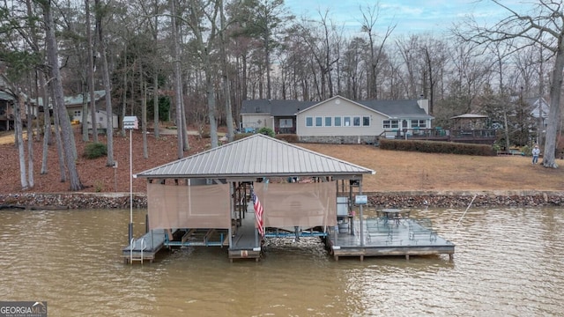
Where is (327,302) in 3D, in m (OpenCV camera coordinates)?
(1.08, 3.41, 9.59)

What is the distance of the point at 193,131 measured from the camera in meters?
44.8

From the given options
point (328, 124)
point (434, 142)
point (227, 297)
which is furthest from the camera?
point (328, 124)

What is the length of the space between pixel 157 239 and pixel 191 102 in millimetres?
37205

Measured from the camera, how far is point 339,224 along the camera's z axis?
50.4 ft

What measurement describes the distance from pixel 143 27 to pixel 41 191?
17.1m

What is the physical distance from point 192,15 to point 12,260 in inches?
886

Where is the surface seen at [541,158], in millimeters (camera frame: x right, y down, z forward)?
(21296, -36, 33219)

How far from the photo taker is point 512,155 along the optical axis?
3397cm

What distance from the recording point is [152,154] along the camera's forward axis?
30.6 meters

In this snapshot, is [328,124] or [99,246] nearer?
[99,246]

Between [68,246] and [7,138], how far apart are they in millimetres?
30130

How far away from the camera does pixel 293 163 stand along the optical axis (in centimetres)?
1275

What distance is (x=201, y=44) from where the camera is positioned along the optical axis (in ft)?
83.3

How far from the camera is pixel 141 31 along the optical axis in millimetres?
34406

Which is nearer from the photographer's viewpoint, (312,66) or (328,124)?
(328,124)

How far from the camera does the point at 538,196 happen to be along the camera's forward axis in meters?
22.1

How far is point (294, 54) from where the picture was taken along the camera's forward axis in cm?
5303

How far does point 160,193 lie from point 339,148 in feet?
79.6

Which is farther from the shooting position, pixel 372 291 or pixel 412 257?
pixel 412 257

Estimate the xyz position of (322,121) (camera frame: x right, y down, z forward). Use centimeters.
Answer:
(402, -359, 3969)

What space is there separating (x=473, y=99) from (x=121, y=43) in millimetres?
40048

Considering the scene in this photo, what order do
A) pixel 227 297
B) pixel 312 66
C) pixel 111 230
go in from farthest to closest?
pixel 312 66
pixel 111 230
pixel 227 297
